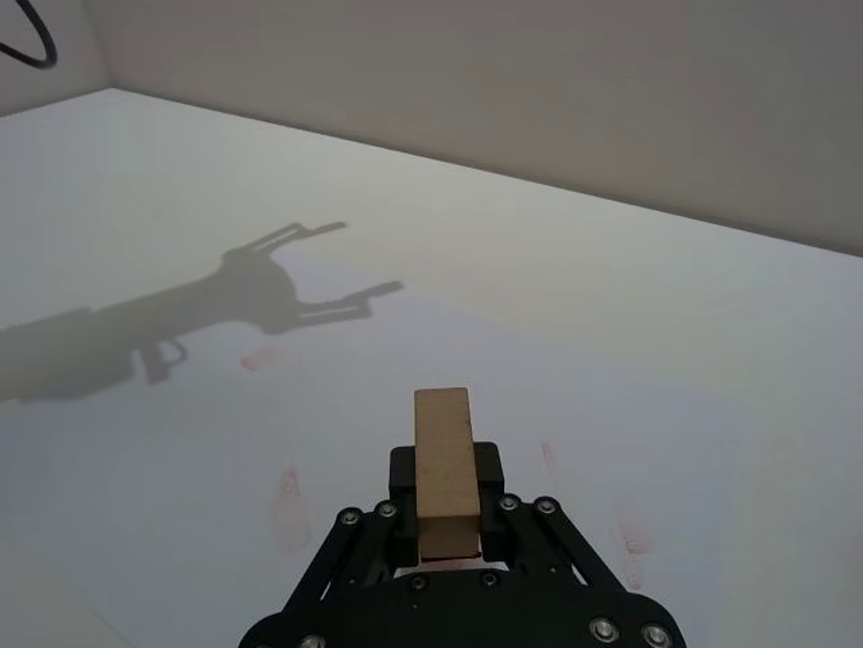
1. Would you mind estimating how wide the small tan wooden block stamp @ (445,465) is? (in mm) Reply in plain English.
The real width of the small tan wooden block stamp @ (445,465) is roughly 19 mm.
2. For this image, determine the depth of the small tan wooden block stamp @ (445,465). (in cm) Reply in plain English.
Along the camera's viewing axis, the small tan wooden block stamp @ (445,465) is 16.0 cm out.
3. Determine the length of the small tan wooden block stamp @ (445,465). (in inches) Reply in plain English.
At its longest, the small tan wooden block stamp @ (445,465) measures roughly 2.0 in.
